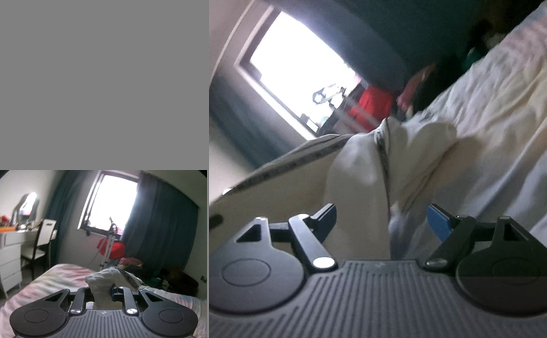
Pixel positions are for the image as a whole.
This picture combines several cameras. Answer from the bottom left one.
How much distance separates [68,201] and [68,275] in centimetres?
167.6

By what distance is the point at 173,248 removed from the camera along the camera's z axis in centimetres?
151.2

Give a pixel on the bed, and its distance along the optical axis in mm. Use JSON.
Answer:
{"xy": [58, 277], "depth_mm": 463}

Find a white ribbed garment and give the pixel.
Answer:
(103, 279)

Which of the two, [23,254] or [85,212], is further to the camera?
[85,212]

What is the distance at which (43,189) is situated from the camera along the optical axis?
1.12 metres

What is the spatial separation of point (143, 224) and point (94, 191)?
1158 millimetres

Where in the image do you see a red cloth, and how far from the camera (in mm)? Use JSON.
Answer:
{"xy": [116, 248], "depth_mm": 1354}

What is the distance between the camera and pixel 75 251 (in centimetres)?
180.5

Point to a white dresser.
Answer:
(9,260)

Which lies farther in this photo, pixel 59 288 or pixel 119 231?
pixel 119 231

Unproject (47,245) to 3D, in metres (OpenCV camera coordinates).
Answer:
(-0.965, -0.230, 1.386)

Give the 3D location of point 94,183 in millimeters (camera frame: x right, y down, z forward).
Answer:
(-207, -1523, 1456)

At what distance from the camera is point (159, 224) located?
1437 millimetres

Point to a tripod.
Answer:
(108, 247)

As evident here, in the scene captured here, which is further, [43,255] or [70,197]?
[70,197]

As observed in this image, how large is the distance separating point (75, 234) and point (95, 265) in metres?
0.71

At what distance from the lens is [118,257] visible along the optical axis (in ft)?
4.72

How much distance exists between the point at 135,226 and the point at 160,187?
3.405 ft

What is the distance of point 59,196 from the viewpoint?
1.44m

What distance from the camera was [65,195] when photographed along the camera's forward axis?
144.6cm

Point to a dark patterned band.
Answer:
[128, 277]

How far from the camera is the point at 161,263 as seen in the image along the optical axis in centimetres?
159.2
